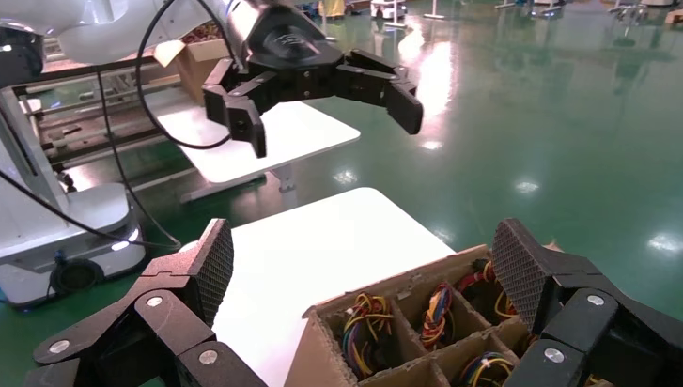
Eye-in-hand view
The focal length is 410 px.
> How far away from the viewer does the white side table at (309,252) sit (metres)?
0.94 m
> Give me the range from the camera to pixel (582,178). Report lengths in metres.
2.43 m
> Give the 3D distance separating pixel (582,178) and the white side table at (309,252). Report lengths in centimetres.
212 cm
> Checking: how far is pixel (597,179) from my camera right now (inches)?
95 in
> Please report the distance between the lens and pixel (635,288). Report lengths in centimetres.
169 cm
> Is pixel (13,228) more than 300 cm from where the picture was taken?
Nope
